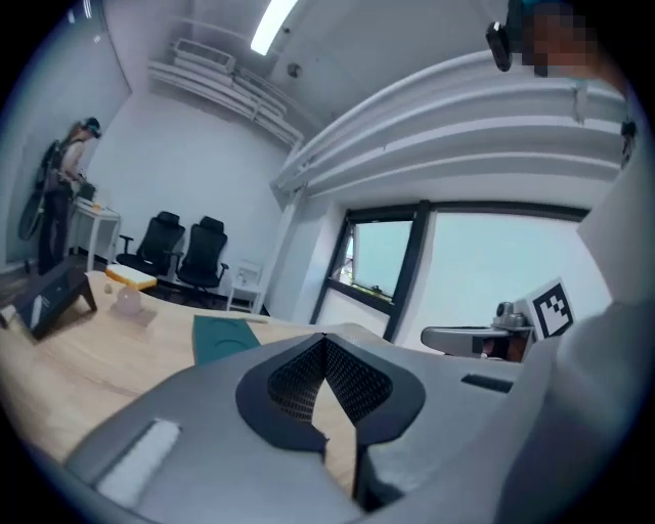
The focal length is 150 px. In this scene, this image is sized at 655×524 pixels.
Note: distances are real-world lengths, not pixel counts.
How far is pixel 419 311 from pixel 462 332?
43.33 inches

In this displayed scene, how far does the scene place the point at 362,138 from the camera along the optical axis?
0.975 meters

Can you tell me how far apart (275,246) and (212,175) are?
143.5cm

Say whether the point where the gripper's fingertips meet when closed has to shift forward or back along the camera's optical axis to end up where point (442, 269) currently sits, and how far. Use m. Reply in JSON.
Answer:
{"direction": "forward", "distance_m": 0.882}

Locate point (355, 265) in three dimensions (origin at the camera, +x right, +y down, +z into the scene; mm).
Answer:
(369, 73, 1954)

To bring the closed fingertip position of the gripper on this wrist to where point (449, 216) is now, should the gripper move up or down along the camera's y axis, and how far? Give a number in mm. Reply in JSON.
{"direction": "up", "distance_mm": 401}

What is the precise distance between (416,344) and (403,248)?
2.822 ft

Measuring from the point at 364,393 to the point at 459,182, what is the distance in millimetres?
1226

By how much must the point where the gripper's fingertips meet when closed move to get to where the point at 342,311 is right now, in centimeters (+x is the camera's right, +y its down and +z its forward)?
(15.8, 50.1, 148.8)

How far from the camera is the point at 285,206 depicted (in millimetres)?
2568

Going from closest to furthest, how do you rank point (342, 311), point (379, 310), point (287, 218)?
point (379, 310) → point (342, 311) → point (287, 218)

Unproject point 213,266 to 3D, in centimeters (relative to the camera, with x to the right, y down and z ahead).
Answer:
(-159.7, 9.5, 189.3)

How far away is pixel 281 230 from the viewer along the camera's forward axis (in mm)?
2132

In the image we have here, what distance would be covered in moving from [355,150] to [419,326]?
147.9 centimetres

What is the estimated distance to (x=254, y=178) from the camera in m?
2.162

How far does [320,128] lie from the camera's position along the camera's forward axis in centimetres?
204.9

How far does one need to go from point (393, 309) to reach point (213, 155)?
2965 mm

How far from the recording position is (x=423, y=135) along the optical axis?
80.9 centimetres

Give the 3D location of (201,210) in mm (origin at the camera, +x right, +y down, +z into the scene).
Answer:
(-1778, -703, 1778)

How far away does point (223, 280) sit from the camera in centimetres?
212.2

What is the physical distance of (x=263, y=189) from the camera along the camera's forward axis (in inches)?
90.16

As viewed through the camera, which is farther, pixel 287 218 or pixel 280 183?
pixel 280 183

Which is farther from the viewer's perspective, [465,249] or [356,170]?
[356,170]

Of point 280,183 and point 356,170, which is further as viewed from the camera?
point 280,183

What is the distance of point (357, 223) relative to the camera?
5.780 ft

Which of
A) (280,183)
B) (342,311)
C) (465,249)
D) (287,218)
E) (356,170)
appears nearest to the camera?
(465,249)

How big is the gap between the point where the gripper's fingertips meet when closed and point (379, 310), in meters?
1.241
